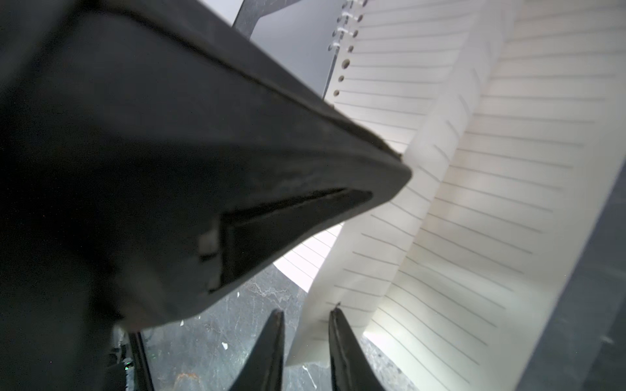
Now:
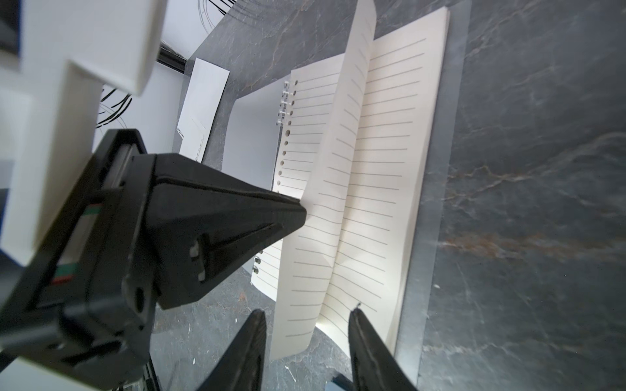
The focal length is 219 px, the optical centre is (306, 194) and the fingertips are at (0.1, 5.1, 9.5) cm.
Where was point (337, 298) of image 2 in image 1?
[405, 307]
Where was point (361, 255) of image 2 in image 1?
[469, 261]
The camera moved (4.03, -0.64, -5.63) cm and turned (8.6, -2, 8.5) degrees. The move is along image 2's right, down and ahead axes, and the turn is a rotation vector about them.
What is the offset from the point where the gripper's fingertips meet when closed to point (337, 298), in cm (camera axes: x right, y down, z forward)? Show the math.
Same point in image 1: (405, 307)
Lens distortion: small
With the camera's turn undone = (405, 307) rotated by (-8.6, 2, -8.5) degrees = (444, 336)
Shift in x = 444 - 337 = 107 px
Pixels from centre = 444 - 306 = 138 px
Depth = (focal length × move right - pixels from centre × move ahead) / shift = (219 × 4.03 - 138 × (-5.63)) / 107 = (882.57 - (-776.94)) / 107 = 1659.51 / 107 = 15.5 cm
Right of the camera ≈ 2.2 cm
Down from the camera ≈ 6.9 cm
Offset = (right, down, depth) - fingertips = (2.2, 6.9, 15.5) - (0.1, 5.1, 9.5) = (2.1, 1.8, 6.0) cm
Would closing now pinch that exact spot? no
